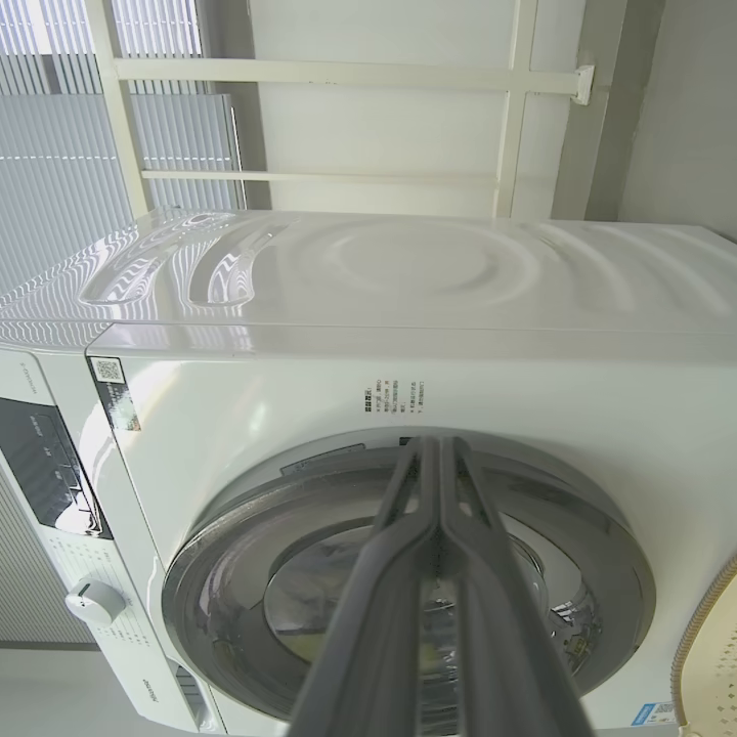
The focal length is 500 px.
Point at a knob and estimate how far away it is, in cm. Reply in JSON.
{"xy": [95, 602], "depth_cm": 49.7}
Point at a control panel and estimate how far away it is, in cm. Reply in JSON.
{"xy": [39, 461], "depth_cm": 41.8}
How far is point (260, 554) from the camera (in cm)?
43.4
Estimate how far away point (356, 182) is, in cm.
106.4
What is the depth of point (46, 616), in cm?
175.6
